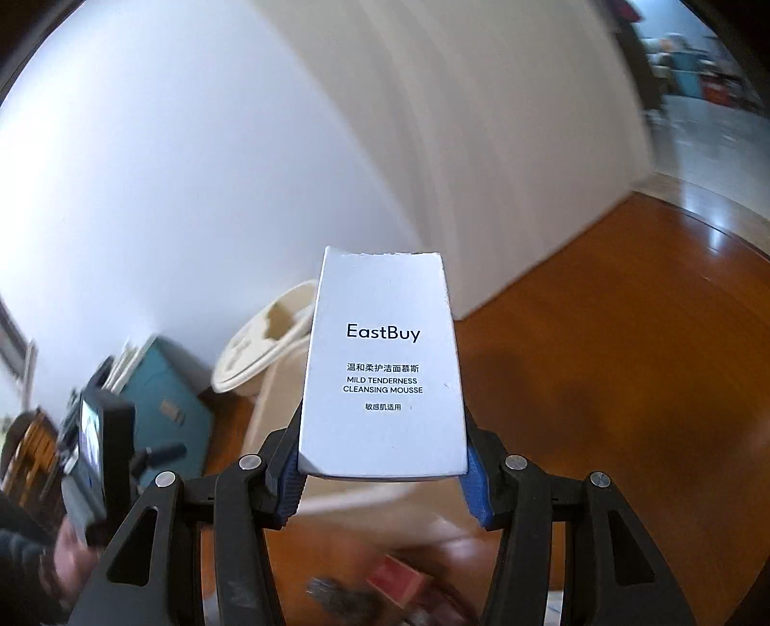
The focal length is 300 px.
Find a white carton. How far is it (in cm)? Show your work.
Position in the image: (383, 394)
Opposite edges: (308, 361), (458, 369)
Span in pixels = √((458 − 308)² + (369 − 361)²) = 150 px
Real span ≈ 5.2 cm
Depth = focal length × real span / span in pixels = 300 × 5.2 / 150 = 10.4 cm
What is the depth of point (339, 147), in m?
0.647
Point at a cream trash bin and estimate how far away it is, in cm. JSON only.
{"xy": [429, 512], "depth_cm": 21.1}
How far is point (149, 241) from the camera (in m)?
0.656
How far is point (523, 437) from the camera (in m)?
0.378
